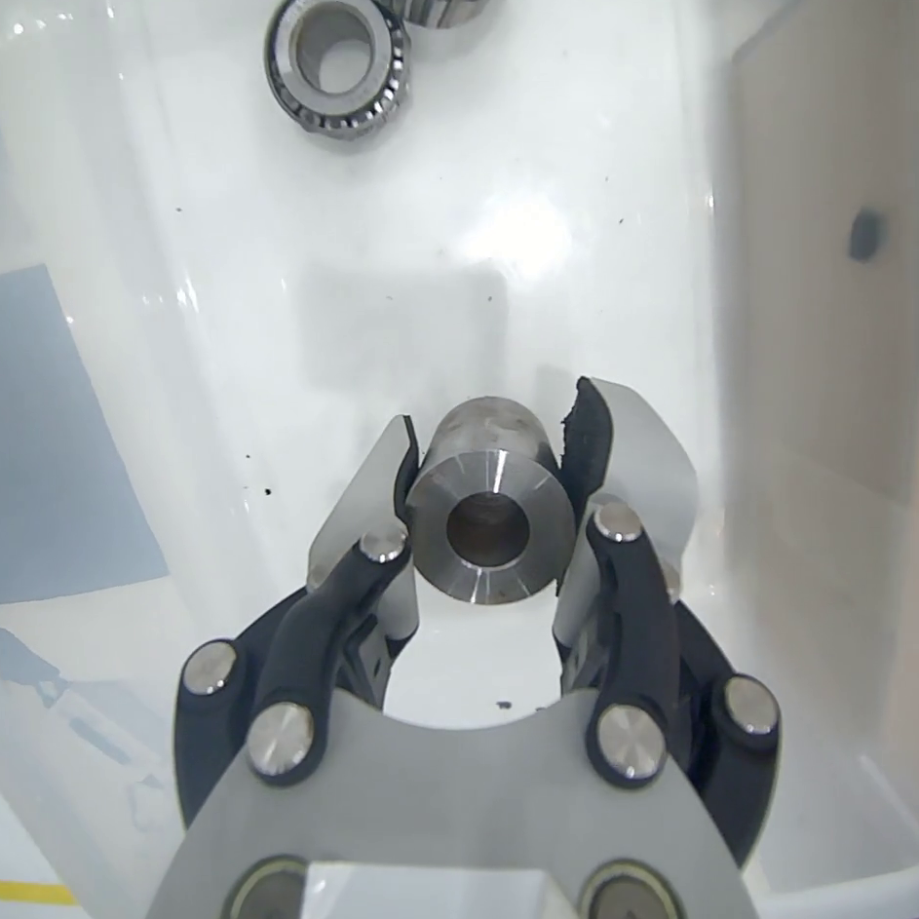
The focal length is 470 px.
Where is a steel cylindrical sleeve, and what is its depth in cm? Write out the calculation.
Location: (492, 520)
Endpoints: (408, 512), (564, 490)
Size in the image = sqrt((564 - 408)^2 + (512 - 490)^2) = 158 px
Physical size ≈ 3.5 cm
Depth = focal length * physical size / size in the image = 470 * 3.5 / 158 = 10.4 cm
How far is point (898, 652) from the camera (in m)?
0.095
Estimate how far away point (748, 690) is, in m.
0.068
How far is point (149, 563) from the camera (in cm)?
18.0
